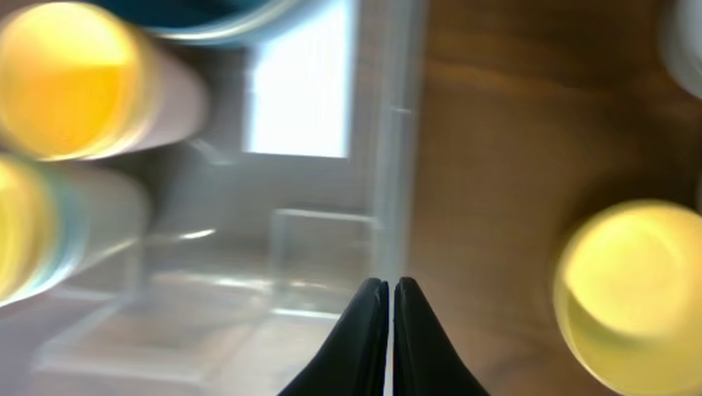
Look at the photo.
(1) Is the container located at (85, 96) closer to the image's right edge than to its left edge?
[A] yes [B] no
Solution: B
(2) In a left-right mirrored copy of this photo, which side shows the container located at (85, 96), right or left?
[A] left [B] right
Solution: B
